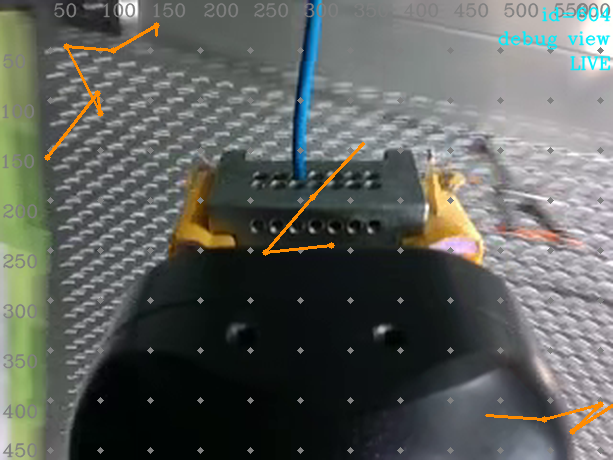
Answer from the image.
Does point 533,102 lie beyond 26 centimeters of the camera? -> yes
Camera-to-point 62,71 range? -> 46.9 centimeters, roughly.
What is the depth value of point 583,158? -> Estimated at 44.9 centimeters.
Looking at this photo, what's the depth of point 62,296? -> Somewhere near 57.1 centimeters.
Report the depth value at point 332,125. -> It's roughly 46.2 centimeters from the lens.
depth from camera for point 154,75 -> It's about 46.1 centimeters away.
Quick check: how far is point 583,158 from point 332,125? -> The distance is about 19.5 centimeters.
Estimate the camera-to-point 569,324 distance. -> Roughly 51.2 centimeters from the viewpoint.
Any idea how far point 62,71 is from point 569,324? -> Around 48.4 centimeters, point to point.
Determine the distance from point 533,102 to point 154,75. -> Estimated: 29.5 centimeters.
